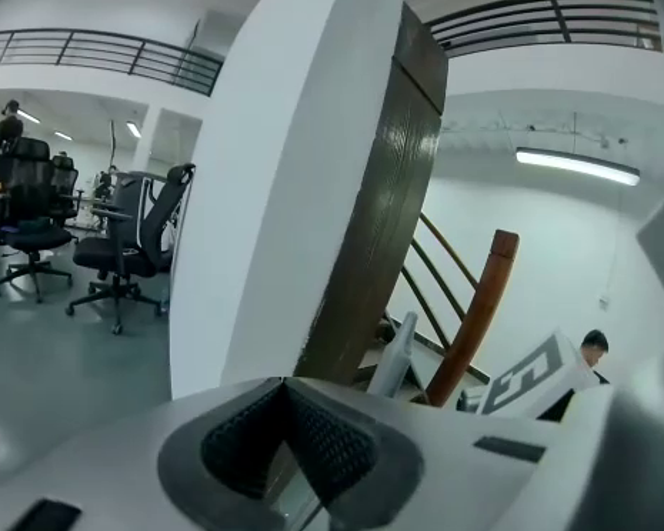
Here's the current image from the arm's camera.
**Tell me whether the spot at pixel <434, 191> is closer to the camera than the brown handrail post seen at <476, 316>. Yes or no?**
no

